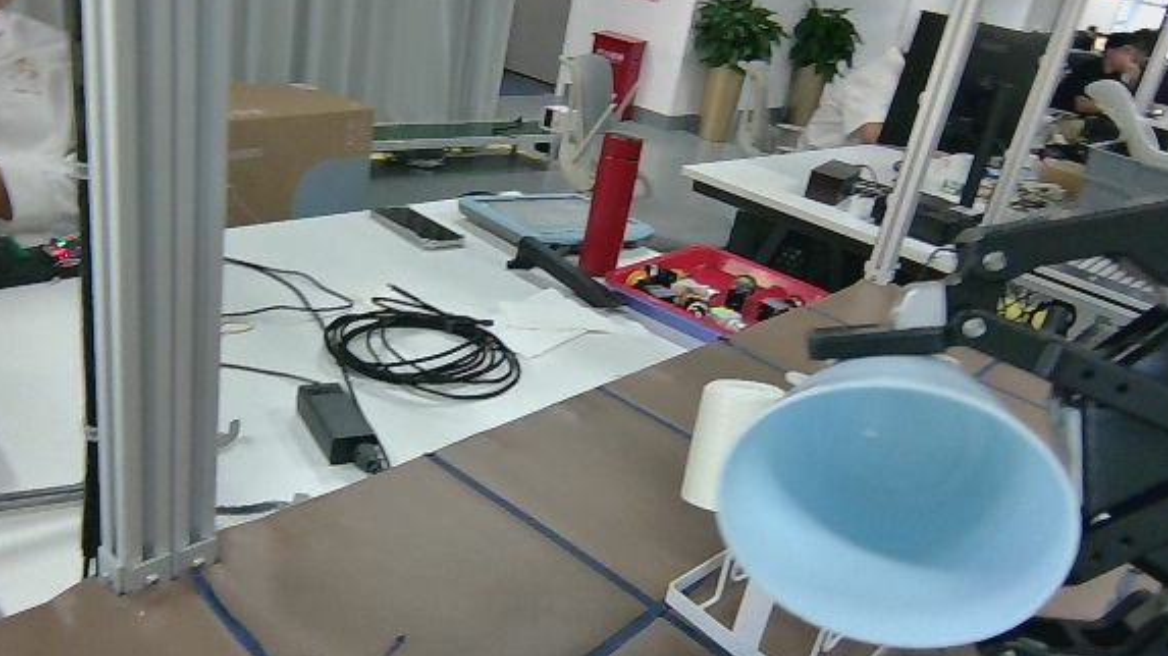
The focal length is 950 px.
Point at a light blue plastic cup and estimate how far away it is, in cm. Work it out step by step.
Pixel: (895, 508)
Edges: (804, 619), (998, 401)
Span in pixels = √((998 − 804)² + (619 − 401)²) = 292 px
Real span ≈ 8.0 cm
Distance = focal length × real span / span in pixels = 950 × 8.0 / 292 = 26.0 cm
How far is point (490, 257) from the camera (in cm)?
147.8
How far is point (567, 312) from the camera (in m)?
1.324
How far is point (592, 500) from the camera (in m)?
0.782
